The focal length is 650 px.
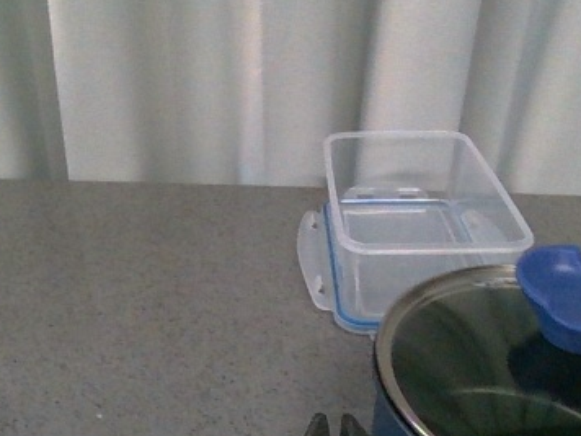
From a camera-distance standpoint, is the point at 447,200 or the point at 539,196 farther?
the point at 539,196

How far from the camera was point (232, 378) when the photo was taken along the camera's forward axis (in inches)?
16.31

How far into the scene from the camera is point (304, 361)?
430 mm

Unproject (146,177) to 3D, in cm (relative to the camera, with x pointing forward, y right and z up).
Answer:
(68.9, -15.3, 4.2)

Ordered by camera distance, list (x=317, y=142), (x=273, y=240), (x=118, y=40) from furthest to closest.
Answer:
(x=317, y=142), (x=118, y=40), (x=273, y=240)

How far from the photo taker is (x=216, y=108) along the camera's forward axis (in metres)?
0.67

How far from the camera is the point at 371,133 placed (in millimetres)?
624

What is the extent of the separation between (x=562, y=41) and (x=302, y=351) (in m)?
0.39

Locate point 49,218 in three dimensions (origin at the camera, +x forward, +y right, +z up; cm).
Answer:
(60.6, -22.7, 0.0)

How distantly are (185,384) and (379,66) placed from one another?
0.36 meters

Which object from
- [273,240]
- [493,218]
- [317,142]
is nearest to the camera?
[493,218]

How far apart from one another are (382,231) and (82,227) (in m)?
0.27

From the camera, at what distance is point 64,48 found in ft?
2.02

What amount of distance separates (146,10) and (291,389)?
392 millimetres

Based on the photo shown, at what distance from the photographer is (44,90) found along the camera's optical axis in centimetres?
66.4

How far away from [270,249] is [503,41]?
0.969 ft

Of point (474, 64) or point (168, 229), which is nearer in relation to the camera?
point (168, 229)

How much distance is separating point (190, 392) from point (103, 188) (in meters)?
0.33

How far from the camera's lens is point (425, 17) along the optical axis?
1.939ft

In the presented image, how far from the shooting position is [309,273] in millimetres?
510

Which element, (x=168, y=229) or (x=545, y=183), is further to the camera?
(x=545, y=183)

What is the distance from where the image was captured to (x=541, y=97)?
2.120 feet

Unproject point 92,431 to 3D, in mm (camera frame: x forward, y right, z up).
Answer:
(368, -117, -126)
